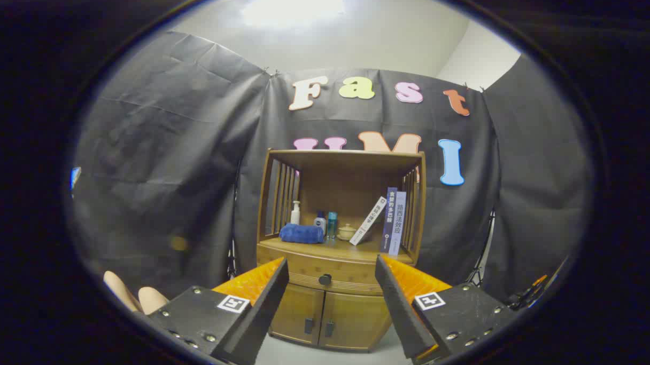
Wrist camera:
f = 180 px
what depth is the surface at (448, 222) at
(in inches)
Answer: 29.5 inches
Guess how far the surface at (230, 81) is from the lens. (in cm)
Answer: 88.1 centimeters
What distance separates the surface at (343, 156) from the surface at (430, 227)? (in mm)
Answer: 632 millimeters
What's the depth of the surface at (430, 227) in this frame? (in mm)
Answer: 774 millimeters
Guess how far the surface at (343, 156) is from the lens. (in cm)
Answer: 61.4 centimeters
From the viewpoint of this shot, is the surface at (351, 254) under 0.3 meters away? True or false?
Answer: false
